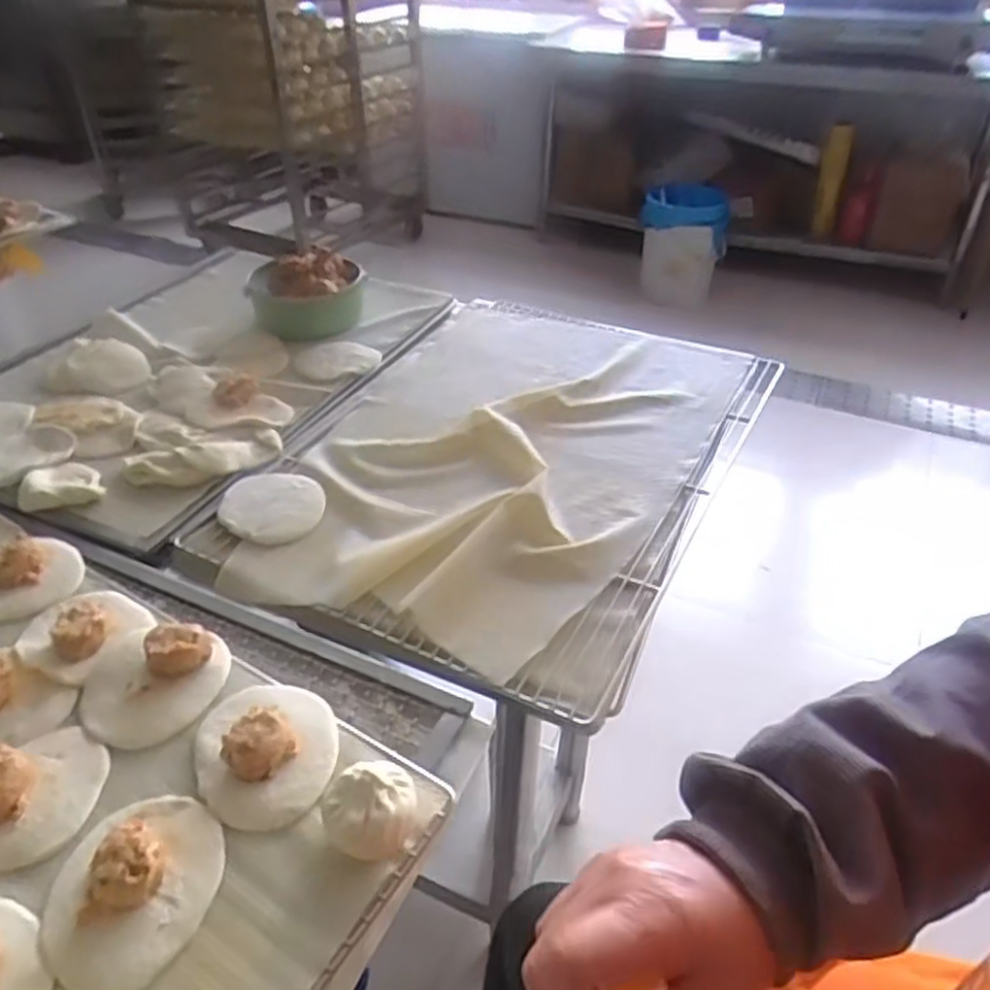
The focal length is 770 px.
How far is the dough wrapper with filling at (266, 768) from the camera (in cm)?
48.9
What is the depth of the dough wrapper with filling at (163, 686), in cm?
52.7
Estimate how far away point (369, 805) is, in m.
0.418
